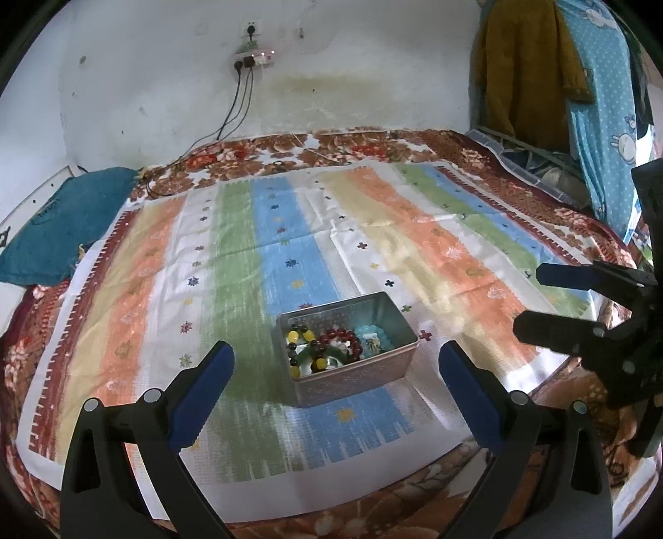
How far does the striped cloth at (257, 257) lie from the point of view of this shot in millimeters? Use a full sentence.
The scene depth at the striped cloth at (257, 257) is 478 millimetres.
How do the bed at (373, 149) and the metal tin at (348, 348) compare, which is closer to the camera? Use a full sentence.
In this photo, of the bed at (373, 149) and the metal tin at (348, 348), the one closer to the camera is the metal tin.
Between the spot at (455, 106) and the spot at (441, 450), which is at greater depth? Use a full sentence.
Measured from the camera, the farther of the spot at (455, 106) and the spot at (441, 450) is the spot at (455, 106).
Along the viewing direction, how far away is the spot at (472, 226) in millimeters? Use a full sentence.
The picture puts the spot at (472, 226) at a depth of 591 millimetres.
Taking the spot at (318, 348) as the reference, how far behind it is the spot at (393, 105) in depth in millimeters? Use a full sentence.
The difference in camera distance, the spot at (393, 105) minus the spot at (318, 348), is 696 millimetres.
